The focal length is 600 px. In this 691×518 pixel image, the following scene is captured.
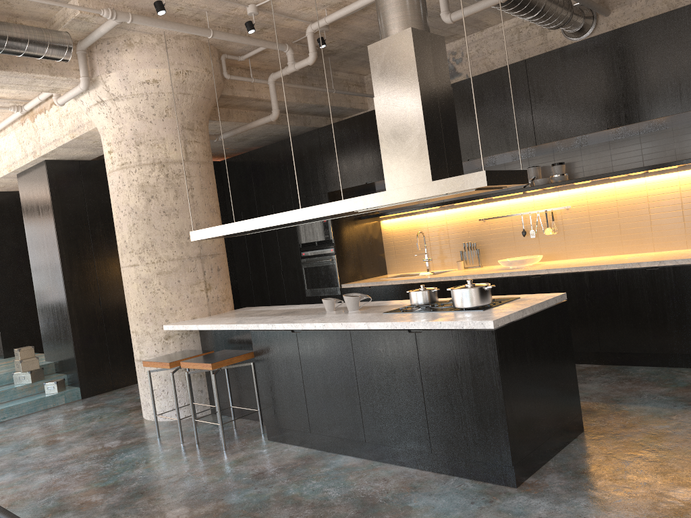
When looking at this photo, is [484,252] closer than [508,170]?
No

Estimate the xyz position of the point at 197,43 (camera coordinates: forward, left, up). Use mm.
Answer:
(5856, 1449, 2110)

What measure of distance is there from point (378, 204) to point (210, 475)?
7.30 ft

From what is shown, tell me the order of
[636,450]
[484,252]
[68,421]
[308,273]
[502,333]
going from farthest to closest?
[308,273]
[484,252]
[68,421]
[636,450]
[502,333]

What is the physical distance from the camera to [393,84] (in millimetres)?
3927

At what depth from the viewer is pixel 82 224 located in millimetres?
7678

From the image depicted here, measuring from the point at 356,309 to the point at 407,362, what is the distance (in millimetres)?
1016

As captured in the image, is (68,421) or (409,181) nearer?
(409,181)

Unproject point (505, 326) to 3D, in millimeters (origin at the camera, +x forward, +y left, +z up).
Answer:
(3388, -903, -384)

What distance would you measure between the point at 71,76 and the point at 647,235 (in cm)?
586

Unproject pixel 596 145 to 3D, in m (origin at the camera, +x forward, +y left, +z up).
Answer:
(6.46, -2.71, 1.23)

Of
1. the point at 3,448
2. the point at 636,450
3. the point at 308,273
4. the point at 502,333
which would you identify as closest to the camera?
the point at 502,333

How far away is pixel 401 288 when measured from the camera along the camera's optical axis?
7.19 meters

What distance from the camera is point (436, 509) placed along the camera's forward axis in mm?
3215

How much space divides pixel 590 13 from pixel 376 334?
4539 mm

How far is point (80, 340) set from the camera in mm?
7535

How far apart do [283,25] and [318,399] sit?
12.8ft

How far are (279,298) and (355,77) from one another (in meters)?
3.33

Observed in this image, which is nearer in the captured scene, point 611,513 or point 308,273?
point 611,513

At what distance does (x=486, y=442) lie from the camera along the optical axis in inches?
134

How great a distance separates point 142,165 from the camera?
577cm

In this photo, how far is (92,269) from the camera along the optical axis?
7.73m

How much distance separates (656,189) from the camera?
6.11m
